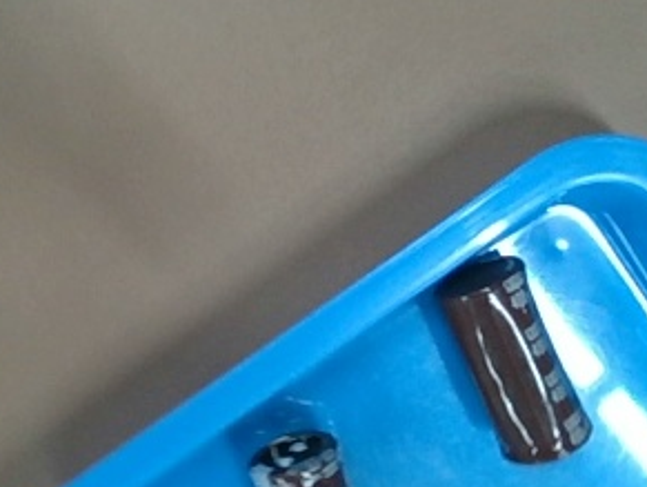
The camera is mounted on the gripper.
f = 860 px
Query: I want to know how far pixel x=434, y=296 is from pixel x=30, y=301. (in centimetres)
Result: About 13 centimetres
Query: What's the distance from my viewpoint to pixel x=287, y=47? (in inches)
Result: About 11 inches
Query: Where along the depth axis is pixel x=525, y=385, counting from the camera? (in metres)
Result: About 0.27 metres
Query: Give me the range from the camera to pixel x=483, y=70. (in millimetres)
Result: About 281 millimetres
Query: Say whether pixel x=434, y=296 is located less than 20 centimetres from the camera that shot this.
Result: No
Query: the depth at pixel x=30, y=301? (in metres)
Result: About 0.28 metres
